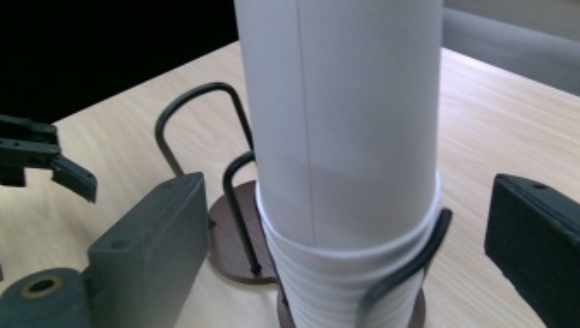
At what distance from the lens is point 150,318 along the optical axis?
0.227 feet

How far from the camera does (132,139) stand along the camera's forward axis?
46.0 centimetres

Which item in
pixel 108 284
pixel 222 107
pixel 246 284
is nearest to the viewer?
pixel 108 284

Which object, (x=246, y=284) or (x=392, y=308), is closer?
(x=392, y=308)

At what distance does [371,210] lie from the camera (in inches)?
5.24

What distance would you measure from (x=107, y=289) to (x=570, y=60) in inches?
69.81

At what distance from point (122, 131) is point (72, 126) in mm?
77

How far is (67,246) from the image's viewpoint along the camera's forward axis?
1.160 ft

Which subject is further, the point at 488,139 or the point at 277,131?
the point at 488,139

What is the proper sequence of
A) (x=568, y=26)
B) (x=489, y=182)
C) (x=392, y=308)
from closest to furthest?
1. (x=392, y=308)
2. (x=489, y=182)
3. (x=568, y=26)

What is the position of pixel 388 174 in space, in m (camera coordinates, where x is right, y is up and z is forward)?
(0.034, -0.004, 0.125)

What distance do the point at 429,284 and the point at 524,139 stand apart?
0.672 feet

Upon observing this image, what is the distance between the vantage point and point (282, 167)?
0.439 feet

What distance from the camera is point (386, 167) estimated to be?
123 millimetres

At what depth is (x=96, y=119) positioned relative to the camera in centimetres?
50.4

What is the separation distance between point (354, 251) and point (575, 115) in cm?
39.1

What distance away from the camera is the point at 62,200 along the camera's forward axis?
1.314 ft

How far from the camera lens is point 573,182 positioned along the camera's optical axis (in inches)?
12.89

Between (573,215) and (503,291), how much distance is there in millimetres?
237

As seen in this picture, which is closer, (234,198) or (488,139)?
(234,198)

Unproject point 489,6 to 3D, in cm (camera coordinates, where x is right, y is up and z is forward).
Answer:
(78.9, 62.3, 142.6)

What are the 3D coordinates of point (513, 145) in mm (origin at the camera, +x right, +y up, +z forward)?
(232, 20, 371)

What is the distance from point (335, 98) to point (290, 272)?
10.0 centimetres
